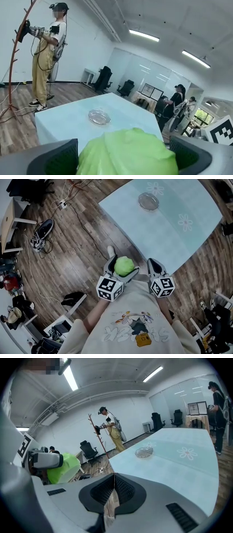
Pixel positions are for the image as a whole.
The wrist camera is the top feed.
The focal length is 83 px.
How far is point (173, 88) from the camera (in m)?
3.912
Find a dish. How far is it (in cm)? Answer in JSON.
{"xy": [100, 117], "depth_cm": 56.3}
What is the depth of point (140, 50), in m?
3.944
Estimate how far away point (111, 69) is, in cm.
446.2
